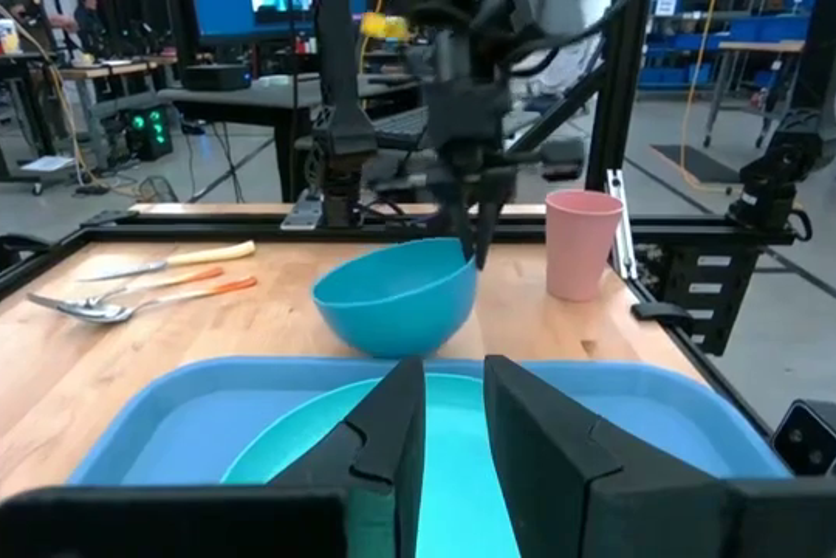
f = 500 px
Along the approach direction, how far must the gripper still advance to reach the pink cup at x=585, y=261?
I'd say 39.6 centimetres.
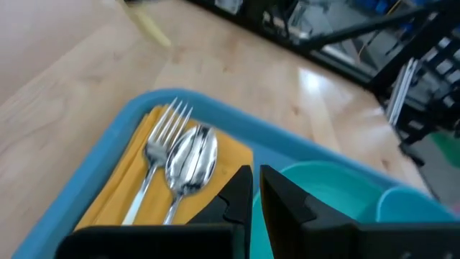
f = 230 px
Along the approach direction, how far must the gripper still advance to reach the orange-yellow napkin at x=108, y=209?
I'd say 3.1 centimetres.
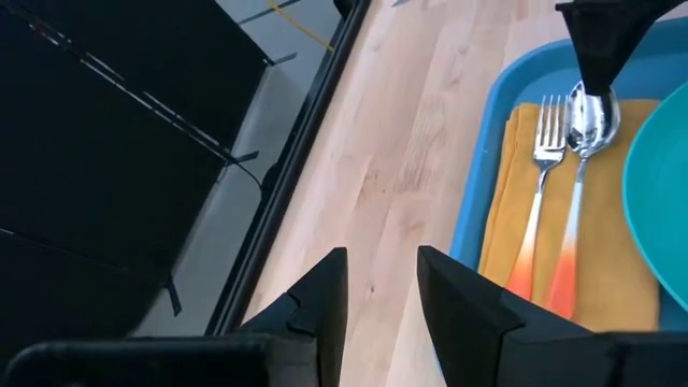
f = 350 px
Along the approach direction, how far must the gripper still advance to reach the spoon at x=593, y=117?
I'd say 18.9 centimetres.
